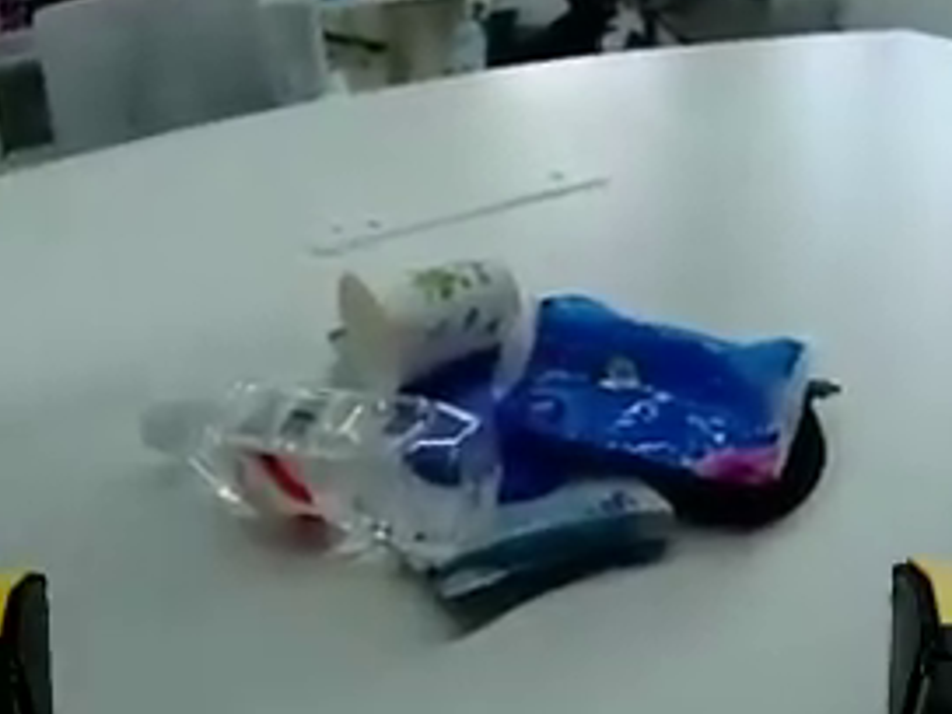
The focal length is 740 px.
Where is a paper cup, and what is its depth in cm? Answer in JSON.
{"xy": [418, 323], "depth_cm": 36.5}
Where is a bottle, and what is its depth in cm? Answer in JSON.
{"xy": [393, 474], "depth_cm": 32.4}
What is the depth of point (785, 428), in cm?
28.4
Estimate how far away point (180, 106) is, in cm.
128.0
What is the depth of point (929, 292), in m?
0.454
